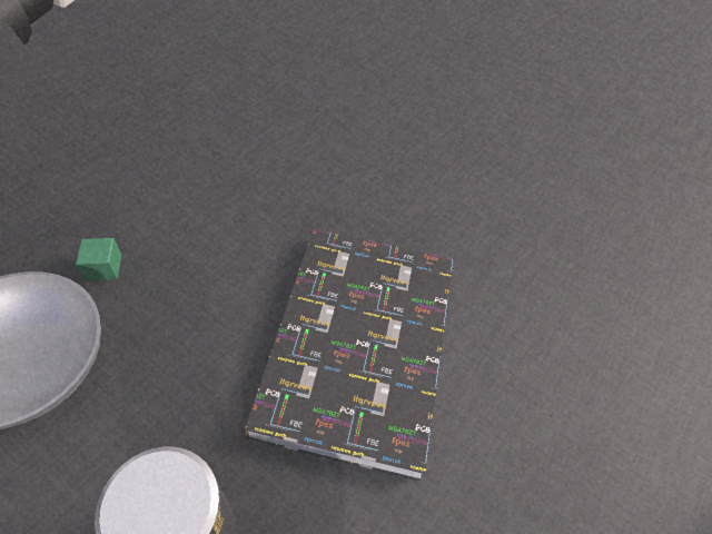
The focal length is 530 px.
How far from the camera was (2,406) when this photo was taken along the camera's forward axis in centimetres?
45.8

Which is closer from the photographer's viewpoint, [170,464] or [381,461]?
[170,464]

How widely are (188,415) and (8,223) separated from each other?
309mm

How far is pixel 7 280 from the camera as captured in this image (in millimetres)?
492

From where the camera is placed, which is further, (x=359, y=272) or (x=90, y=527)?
(x=359, y=272)

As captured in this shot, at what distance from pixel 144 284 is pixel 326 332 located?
199 mm

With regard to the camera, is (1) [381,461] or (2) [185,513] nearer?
(2) [185,513]

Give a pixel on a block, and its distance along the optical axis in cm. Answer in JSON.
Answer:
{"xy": [98, 259], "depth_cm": 52.2}

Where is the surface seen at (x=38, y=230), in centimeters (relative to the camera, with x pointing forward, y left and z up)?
(57.4, 34.3, 3.9)

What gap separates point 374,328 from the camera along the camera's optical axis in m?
0.510

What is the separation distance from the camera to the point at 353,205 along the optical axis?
0.632 metres

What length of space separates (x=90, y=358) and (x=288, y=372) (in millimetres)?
168

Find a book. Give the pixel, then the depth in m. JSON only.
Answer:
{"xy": [357, 356], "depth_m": 0.492}

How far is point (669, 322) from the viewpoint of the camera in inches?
22.51

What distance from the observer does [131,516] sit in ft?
1.062

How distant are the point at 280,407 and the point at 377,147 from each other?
0.376 meters

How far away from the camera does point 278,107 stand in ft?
2.375

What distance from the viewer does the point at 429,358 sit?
0.496m

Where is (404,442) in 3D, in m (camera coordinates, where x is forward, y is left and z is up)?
(0.449, -0.041, -0.148)
